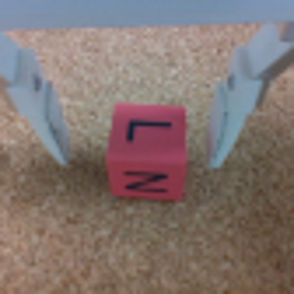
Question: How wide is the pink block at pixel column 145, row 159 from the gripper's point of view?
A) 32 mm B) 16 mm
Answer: A) 32 mm

